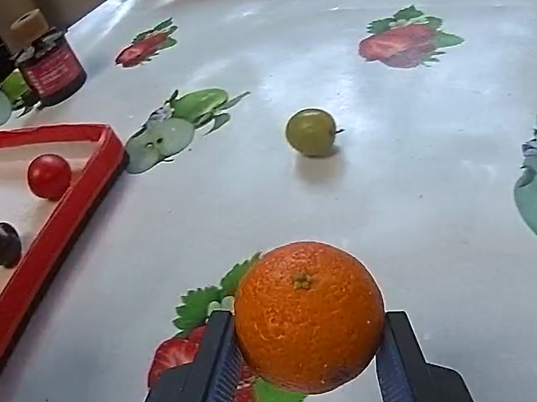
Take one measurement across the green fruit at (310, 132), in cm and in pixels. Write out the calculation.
Physical size ≈ 2.8 cm
Edges: (285, 132), (336, 132)
Size in the image = 336 - 285 = 51 px
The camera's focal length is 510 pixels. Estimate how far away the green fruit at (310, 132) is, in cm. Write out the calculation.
Distance = focal length * physical size / size in the image = 510 * 2.8 / 51 = 28.0 cm
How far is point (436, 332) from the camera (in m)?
0.19
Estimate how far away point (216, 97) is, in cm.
35.9
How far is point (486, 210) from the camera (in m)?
0.23
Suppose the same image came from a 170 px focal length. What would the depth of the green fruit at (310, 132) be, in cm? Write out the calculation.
Distance = focal length * physical size / size in the image = 170 * 2.8 / 51 = 9.3 cm
